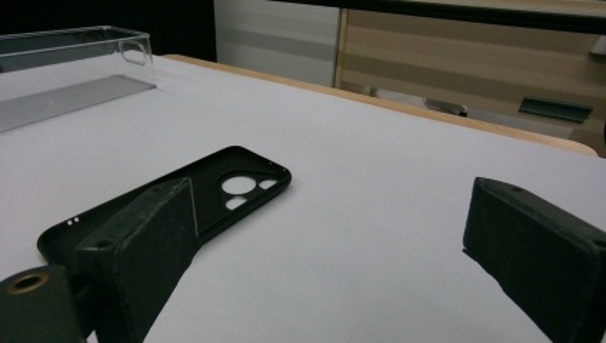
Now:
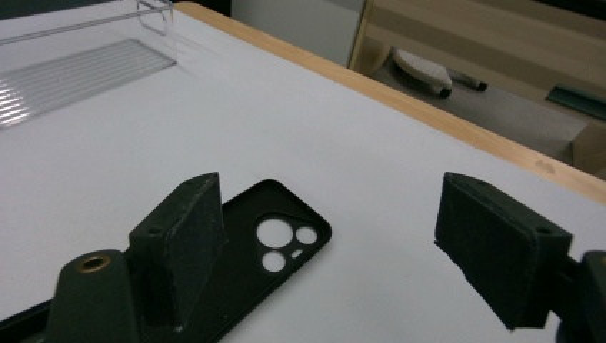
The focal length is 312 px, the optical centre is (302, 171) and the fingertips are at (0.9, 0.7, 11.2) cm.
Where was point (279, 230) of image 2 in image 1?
[243, 183]
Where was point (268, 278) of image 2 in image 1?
[230, 214]
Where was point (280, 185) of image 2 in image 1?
[245, 150]
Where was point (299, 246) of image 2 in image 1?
[261, 191]
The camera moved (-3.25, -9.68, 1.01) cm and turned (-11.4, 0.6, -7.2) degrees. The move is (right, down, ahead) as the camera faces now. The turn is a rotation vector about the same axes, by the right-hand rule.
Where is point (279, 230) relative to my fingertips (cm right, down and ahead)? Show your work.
Same point in image 1: (243, 183)
Lens distortion: small
Corrected for the turn = (243, 183) rotated by (11.4, -0.6, 7.2) degrees = (242, 113)
Shift in y = 113 - 230 = -117 px
Pixels from centre = 113 - 171 = -58 px
Depth = (focal length * move down - pixels from centre * move ahead) / shift = (312 * (-9.68) - (-58) * 1.01) / (-117) = (-3020.16 - (-58.58)) / (-117) = -2961.58 / (-117) = 25.3 cm
Right of the camera = (x - centre x) * depth / focal length = (279 - 302) * 25.3 / 312 = -1.9 cm
Down from the camera = (y - centre y) * depth / focal length = (230 - 171) * 25.3 / 312 = 4.8 cm
From the fingertips = (right, down, depth) - fingertips = (-1.9, 4.8, 25.3) - (0.9, 0.7, 11.2) = (-2.8, 4.1, 14.1) cm
If I closed now, would that point be between the fingertips? no
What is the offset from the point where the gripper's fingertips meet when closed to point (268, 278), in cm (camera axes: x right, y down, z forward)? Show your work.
Same point in image 1: (230, 214)
Lens distortion: small
Corrected for the turn = (230, 214) rotated by (11.4, -0.6, 7.2) degrees = (226, 142)
Shift in y = 142 - 278 = -136 px
Pixels from centre = 142 - 171 = -29 px
Depth = (focal length * move down - pixels from centre * move ahead) / shift = (312 * (-9.68) - (-29) * 1.01) / (-136) = (-3020.16 - (-29.29)) / (-136) = -2990.87 / (-136) = 22.0 cm
Right of the camera = (x - centre x) * depth / focal length = (268 - 302) * 22.0 / 312 = -2.4 cm
Down from the camera = (y - centre y) * depth / focal length = (278 - 171) * 22.0 / 312 = 7.5 cm
From the fingertips = (right, down, depth) - fingertips = (-2.4, 7.5, 22.0) - (0.9, 0.7, 11.2) = (-3.3, 6.8, 10.8) cm
If I closed now, would that point be between the fingertips? no
